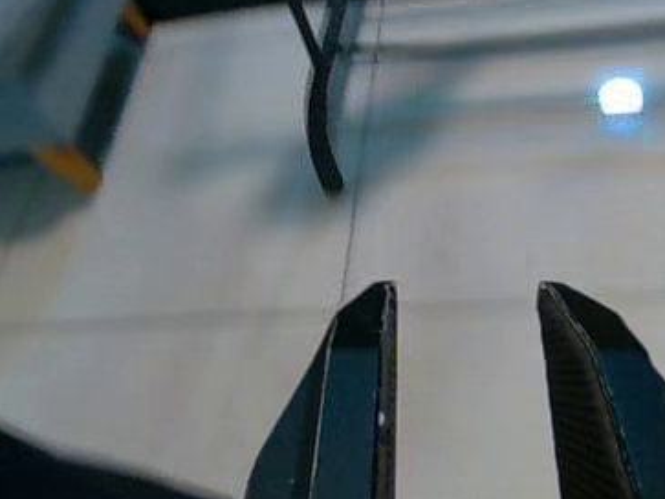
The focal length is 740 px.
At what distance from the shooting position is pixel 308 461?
0.075 m

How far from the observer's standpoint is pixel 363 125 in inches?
41.61

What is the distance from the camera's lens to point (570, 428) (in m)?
0.086

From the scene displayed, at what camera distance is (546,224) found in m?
0.873

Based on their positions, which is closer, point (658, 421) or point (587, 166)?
point (658, 421)

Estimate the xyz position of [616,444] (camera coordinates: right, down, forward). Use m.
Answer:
(0.029, 0.020, 0.073)

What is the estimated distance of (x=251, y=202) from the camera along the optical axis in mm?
1033

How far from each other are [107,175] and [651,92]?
0.796m

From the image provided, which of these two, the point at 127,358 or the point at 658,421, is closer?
the point at 658,421

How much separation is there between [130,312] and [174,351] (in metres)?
0.097

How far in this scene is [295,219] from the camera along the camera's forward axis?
3.257 feet

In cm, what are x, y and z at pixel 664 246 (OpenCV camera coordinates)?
(37.9, -0.3, 81.7)

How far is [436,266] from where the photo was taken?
887mm

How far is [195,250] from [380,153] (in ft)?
0.921

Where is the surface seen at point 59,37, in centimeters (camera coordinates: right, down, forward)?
(-34.7, -27.2, 96.7)

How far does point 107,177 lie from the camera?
115.0 cm

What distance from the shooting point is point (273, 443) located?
0.079 m

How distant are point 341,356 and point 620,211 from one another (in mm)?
843

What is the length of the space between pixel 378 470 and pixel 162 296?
3.080ft
